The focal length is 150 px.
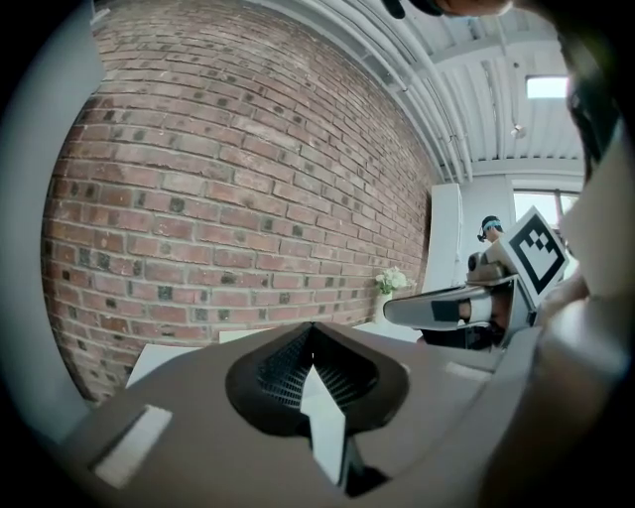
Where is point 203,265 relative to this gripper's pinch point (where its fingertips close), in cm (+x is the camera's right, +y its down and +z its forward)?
(-31.3, -1.5, 24.5)

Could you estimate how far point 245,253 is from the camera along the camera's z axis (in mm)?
419

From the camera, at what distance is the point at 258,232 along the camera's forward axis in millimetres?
436

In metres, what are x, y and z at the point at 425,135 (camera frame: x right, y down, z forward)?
(1.297, -1.372, 1.257)

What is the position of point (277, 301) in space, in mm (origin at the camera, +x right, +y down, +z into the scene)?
(-130, 171, 491)

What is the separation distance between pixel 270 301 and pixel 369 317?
0.64 meters

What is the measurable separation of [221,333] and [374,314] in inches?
31.10

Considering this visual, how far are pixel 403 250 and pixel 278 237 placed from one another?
3.082ft

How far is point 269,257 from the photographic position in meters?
0.46

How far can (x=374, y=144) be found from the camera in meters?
0.73

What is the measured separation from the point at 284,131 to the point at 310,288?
23.05 inches

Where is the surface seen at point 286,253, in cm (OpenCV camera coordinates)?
(-9.7, 0.7, 49.6)

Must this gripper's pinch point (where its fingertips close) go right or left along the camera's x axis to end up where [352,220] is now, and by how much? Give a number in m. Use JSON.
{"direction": "right", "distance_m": 0.163}

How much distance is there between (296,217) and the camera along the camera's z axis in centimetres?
50.1

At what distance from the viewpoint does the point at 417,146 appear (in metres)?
1.17

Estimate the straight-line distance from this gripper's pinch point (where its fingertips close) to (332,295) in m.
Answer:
0.55

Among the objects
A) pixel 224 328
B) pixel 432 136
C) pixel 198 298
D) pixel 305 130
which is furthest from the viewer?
pixel 432 136

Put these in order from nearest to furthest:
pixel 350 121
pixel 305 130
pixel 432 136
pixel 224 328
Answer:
pixel 224 328 < pixel 305 130 < pixel 350 121 < pixel 432 136

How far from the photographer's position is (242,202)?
398mm

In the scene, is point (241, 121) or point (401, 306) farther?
point (241, 121)

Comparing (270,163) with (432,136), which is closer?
(270,163)

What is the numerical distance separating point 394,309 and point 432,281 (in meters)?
1.46

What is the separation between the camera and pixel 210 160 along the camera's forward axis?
331 millimetres

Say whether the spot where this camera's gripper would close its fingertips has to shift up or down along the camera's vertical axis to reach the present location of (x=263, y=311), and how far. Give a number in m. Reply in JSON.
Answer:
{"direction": "down", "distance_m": 0.146}

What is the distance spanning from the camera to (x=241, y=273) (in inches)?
16.43

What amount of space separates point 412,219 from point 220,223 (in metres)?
1.27

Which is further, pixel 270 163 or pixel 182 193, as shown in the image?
pixel 270 163
